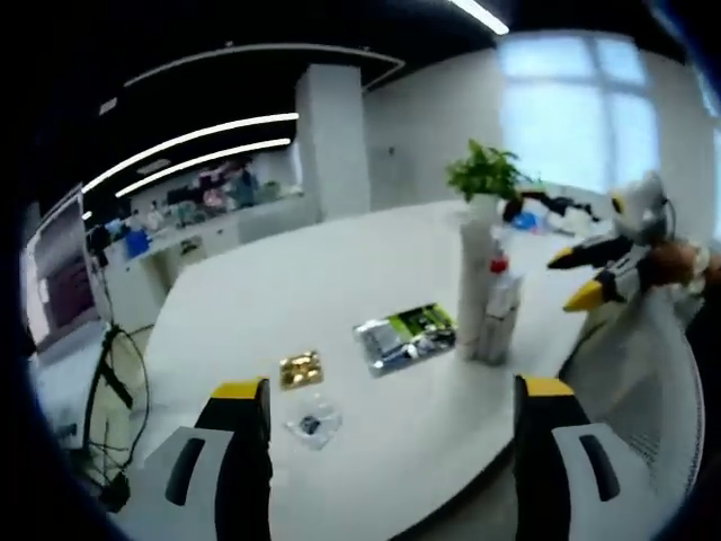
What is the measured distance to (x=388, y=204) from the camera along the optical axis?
11.404 feet

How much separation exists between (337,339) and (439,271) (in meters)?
0.307

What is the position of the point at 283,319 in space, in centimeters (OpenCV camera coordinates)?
(-19.6, 8.1, 42.5)

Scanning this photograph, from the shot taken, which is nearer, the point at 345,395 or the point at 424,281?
the point at 345,395

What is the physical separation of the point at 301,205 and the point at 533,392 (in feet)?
4.414

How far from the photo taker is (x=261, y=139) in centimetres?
373.2

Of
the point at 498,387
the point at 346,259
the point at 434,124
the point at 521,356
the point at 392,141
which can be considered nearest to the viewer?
the point at 498,387

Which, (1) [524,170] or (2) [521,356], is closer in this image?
(2) [521,356]

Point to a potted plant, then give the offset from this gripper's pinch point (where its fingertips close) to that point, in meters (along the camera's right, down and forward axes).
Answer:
(486,173), offset (0.448, -0.513, 0.799)

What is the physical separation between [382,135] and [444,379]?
3536mm

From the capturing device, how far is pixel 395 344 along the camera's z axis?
343 mm

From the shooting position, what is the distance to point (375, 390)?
272mm

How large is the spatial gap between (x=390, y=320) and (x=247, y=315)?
0.305 metres

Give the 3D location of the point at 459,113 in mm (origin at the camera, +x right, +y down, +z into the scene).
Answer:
(814, -1816, 2107)

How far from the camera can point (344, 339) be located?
365 mm

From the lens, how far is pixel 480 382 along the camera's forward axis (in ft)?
0.864

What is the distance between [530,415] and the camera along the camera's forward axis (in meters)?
0.068

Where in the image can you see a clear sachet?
[314, 424]

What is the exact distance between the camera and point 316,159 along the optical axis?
2410mm
